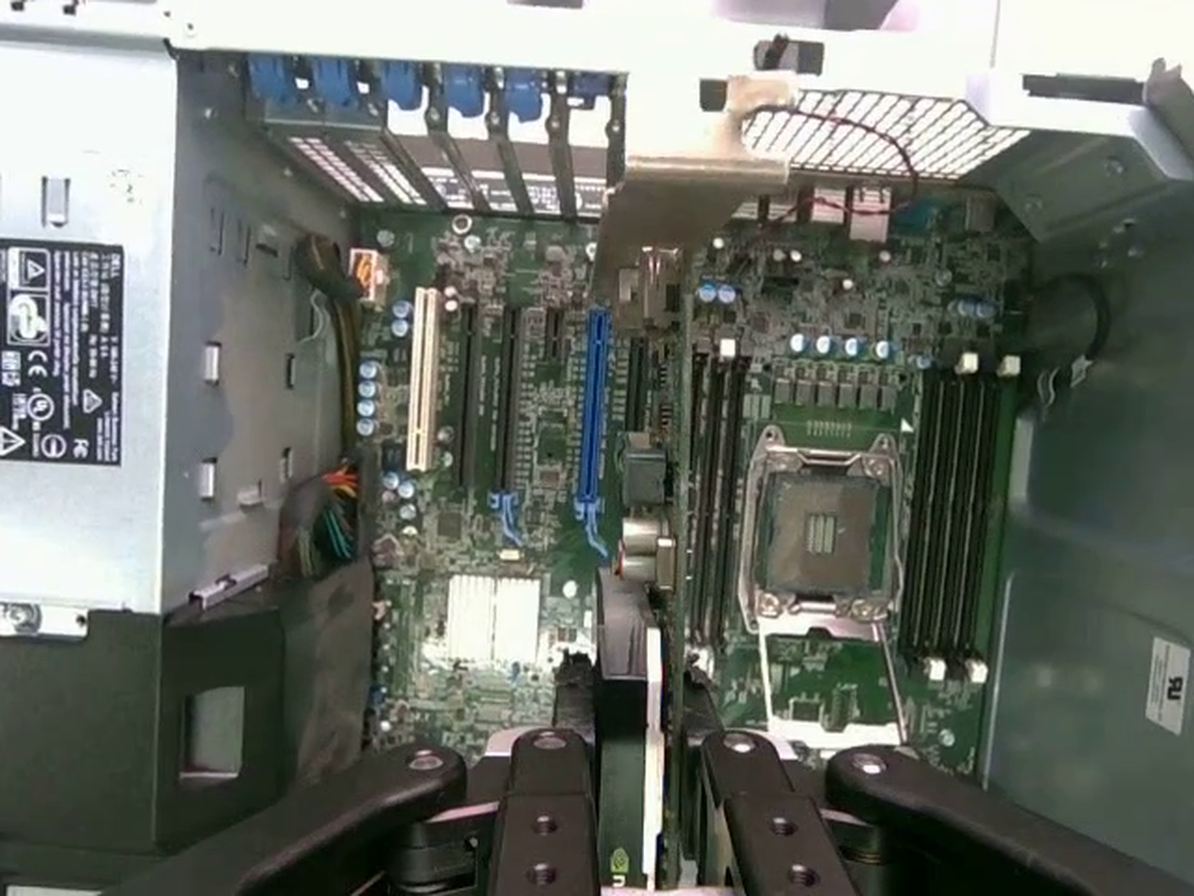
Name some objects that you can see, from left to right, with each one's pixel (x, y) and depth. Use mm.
blue plastic latch: [402, 84]; 231 mm
white PCI slot: [426, 327]; 344 mm
blue plastic latch: [463, 84]; 229 mm
black RAM slot: [469, 357]; 350 mm
green motherboard: [502, 407]; 353 mm
black RAM slot: [512, 331]; 349 mm
blue plastic latch: [523, 92]; 231 mm
black RAM slot: [555, 318]; 348 mm
blue PCIe slot: [588, 508]; 349 mm
black RAM slot: [638, 351]; 353 mm
black RAM slot: [709, 445]; 355 mm
black RAM slot: [722, 590]; 359 mm
black RAM slot: [913, 607]; 359 mm
black RAM slot: [999, 392]; 353 mm

